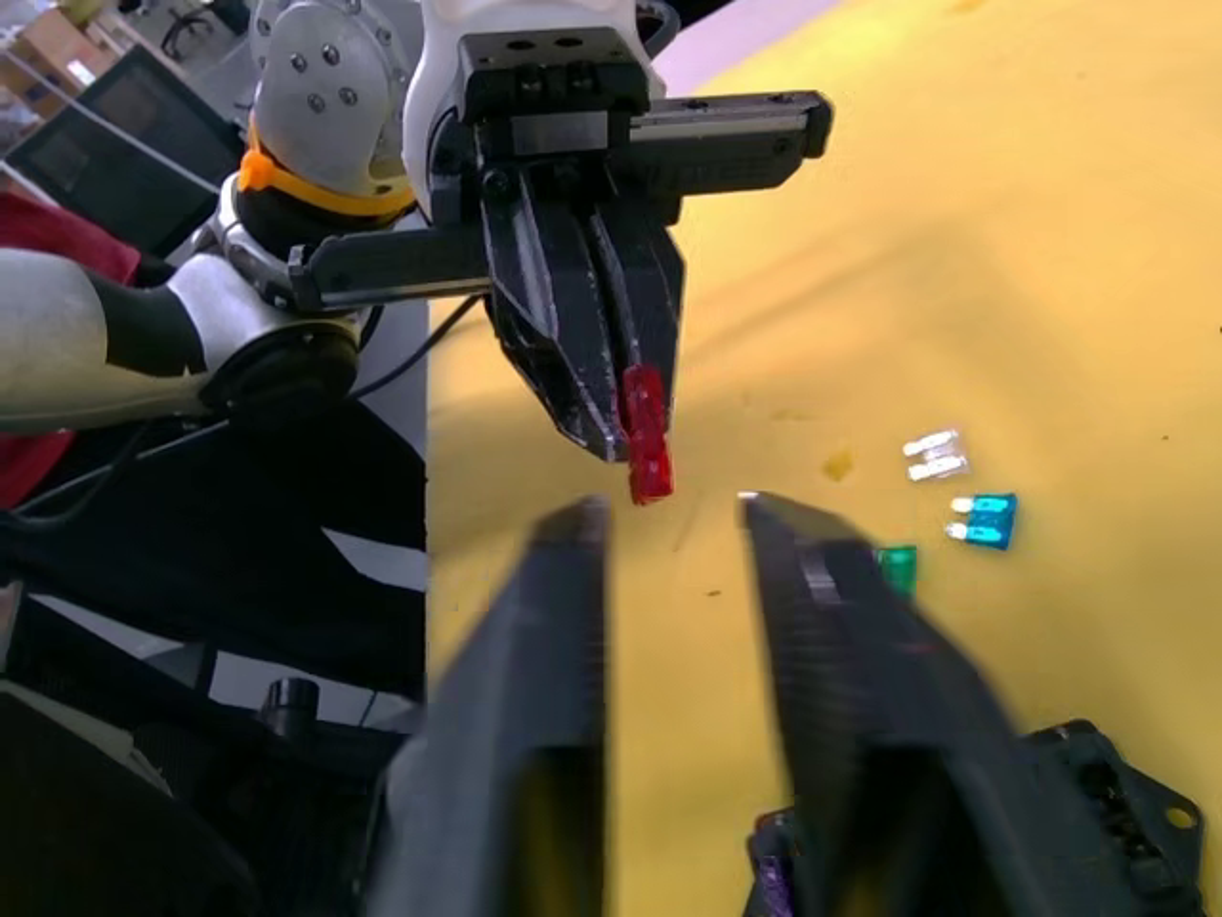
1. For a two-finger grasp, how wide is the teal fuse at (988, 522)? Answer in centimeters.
2.0
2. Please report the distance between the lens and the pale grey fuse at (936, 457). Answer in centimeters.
25.5
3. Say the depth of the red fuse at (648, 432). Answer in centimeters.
11.2
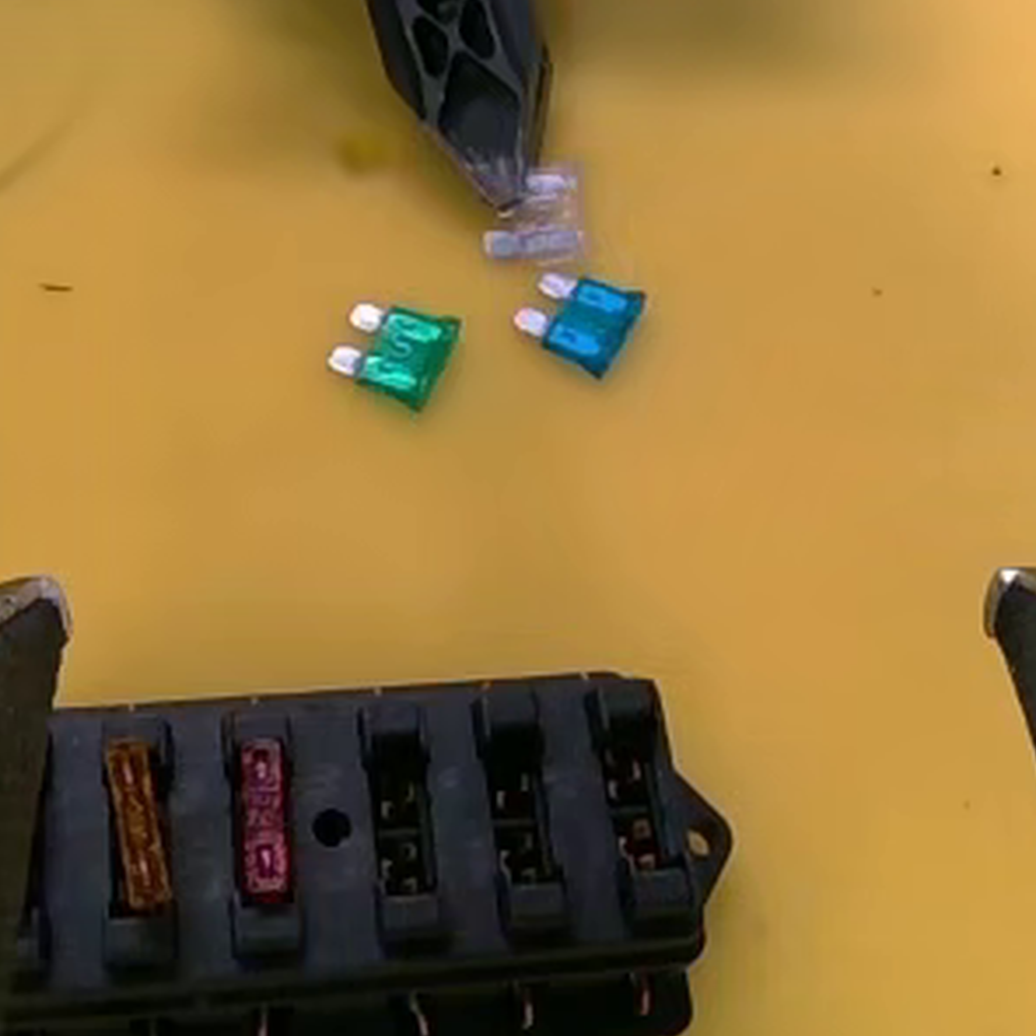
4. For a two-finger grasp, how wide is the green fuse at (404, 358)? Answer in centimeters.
1.9
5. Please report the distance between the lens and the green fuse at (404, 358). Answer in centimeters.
23.2
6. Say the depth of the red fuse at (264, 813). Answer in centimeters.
16.4
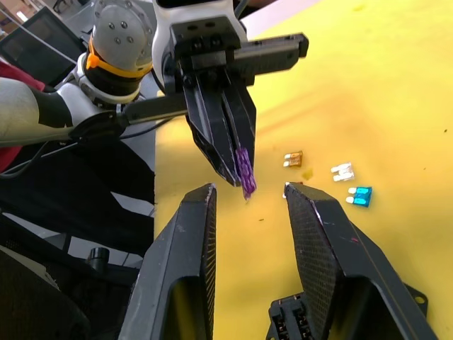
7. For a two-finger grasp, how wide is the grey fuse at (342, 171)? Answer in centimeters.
1.8
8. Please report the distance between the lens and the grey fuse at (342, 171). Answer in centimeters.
25.4
